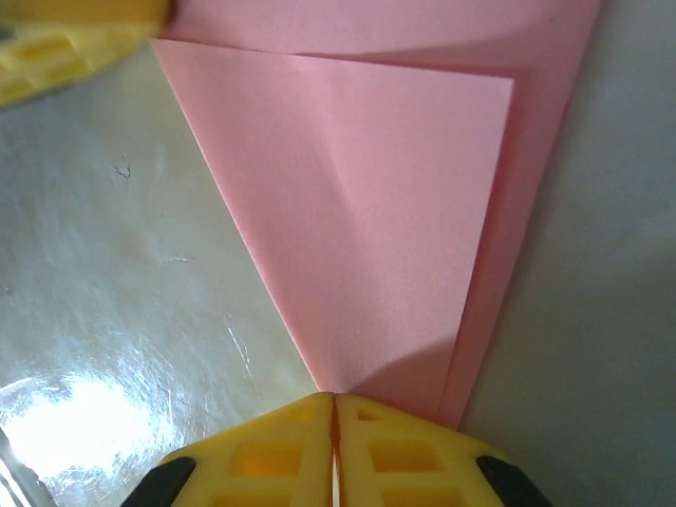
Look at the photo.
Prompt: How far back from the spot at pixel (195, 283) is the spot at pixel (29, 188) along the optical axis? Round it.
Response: 4 centimetres.

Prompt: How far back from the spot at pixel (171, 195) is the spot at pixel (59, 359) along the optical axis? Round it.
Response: 5 centimetres.

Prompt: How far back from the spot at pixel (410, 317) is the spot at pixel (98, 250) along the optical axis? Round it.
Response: 5 centimetres.

